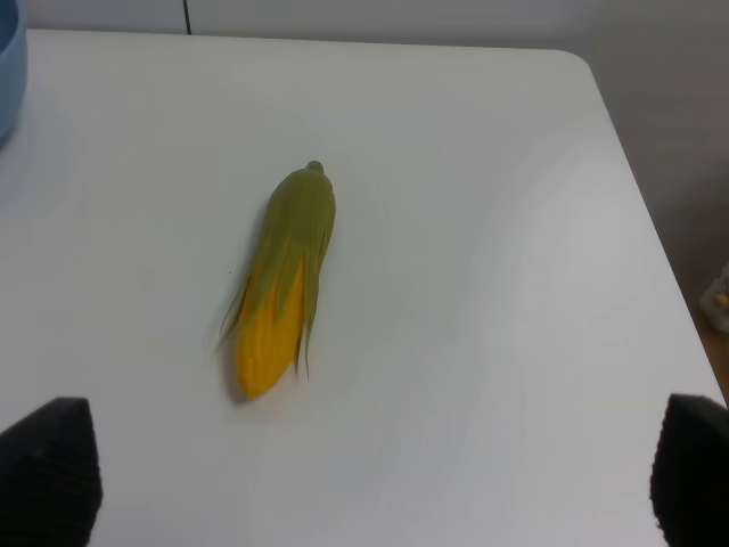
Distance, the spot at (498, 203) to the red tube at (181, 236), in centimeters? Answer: I can't spot any red tube.
More than 31 centimetres between the camera and the corn? Answer: yep
